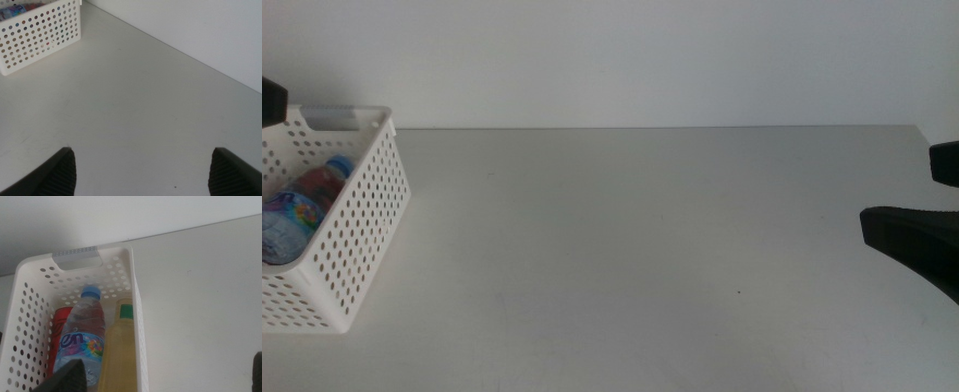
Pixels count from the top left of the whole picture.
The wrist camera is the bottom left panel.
[INFO] left/right shift for the yellow tea bottle at x=120, y=365: Left 65 mm.
[INFO] the white perforated dustbin at x=140, y=335 lateral side: Left.
[INFO] camera depth of the yellow tea bottle at x=120, y=365: 387 mm.
[INFO] tool tip to the white perforated dustbin at x=140, y=335 along axis: 221 mm.
